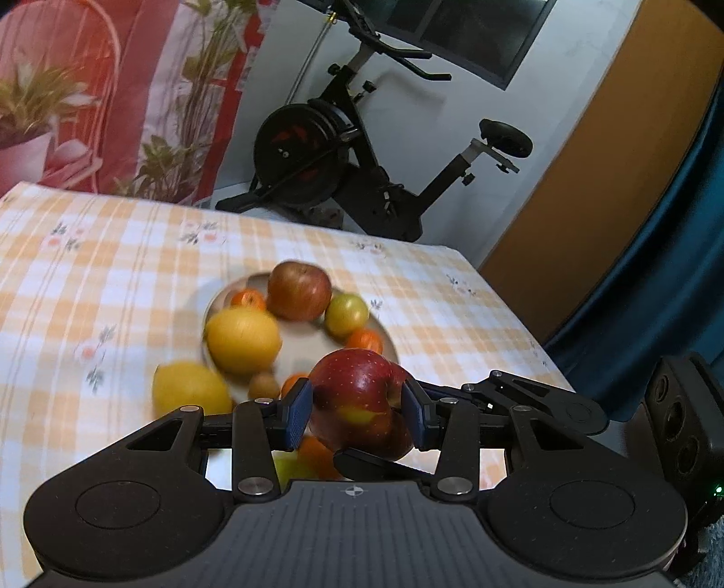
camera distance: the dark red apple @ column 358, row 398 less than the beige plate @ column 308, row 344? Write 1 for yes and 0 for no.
1
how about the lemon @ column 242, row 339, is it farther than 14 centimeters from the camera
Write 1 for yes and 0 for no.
1
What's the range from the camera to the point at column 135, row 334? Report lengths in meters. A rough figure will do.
0.26
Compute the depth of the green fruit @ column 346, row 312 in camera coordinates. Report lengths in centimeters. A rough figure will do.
35
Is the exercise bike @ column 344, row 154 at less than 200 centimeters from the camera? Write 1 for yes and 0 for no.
1
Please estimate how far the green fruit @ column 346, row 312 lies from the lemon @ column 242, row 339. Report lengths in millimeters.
123
